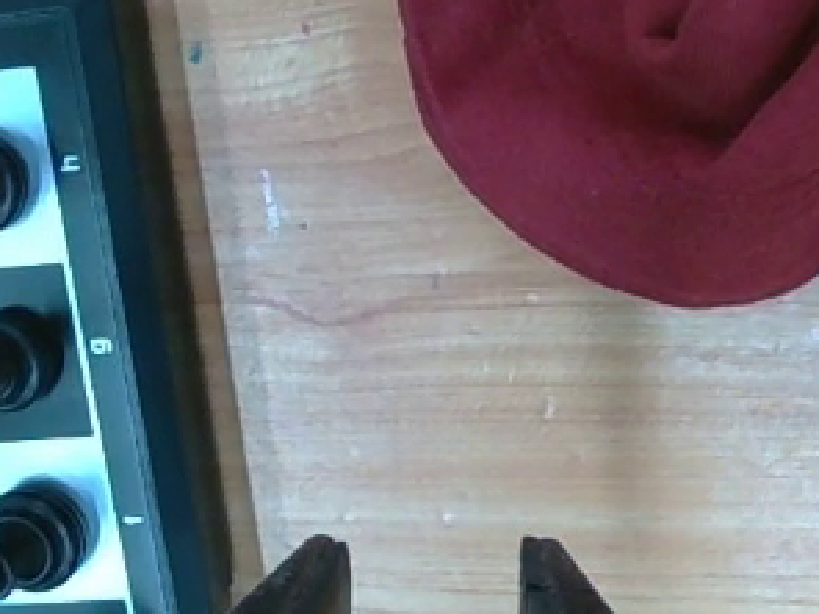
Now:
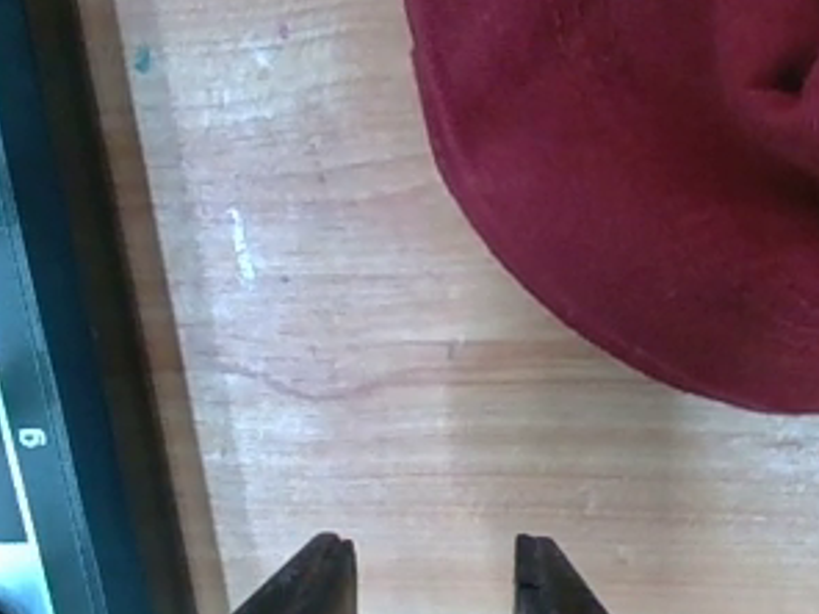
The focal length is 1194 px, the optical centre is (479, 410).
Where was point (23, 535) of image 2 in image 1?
[90, 430]
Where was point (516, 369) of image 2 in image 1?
[486, 296]
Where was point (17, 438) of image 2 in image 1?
[89, 347]
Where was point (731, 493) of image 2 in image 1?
[663, 397]
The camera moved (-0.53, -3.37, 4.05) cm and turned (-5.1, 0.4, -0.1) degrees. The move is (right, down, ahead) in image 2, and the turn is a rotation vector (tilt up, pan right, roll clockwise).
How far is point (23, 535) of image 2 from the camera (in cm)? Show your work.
Same point in image 1: (90, 430)
Lens distortion: small
With the camera's turn undone = (90, 430) rotated by (5.1, -0.4, 0.1) degrees = (80, 323)
Parallax in y = 323 - 535 = -212 px
Pixels from centre = 323 - 410 = -87 px
Depth = (focal length · move down - pixels from centre · move ahead) / parallax = (1194 · (-3.37) - (-87) · 4.05) / (-212) = (-4023.78 - (-352.35)) / (-212) = -3671.43 / (-212) = 17.3 cm
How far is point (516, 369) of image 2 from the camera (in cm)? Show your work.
Same point in image 1: (486, 296)
Lens distortion: small
With the camera's turn undone = (486, 296) rotated by (5.1, -0.4, 0.1) degrees = (478, 188)
Parallax in y = 188 - 369 = -181 px
Pixels from centre = 188 - 410 = -222 px
Depth = (focal length · move down - pixels from centre · move ahead) / parallax = (1194 · (-3.37) - (-222) · 4.05) / (-181) = (-4023.78 - (-899.1)) / (-181) = -3124.68 / (-181) = 17.3 cm
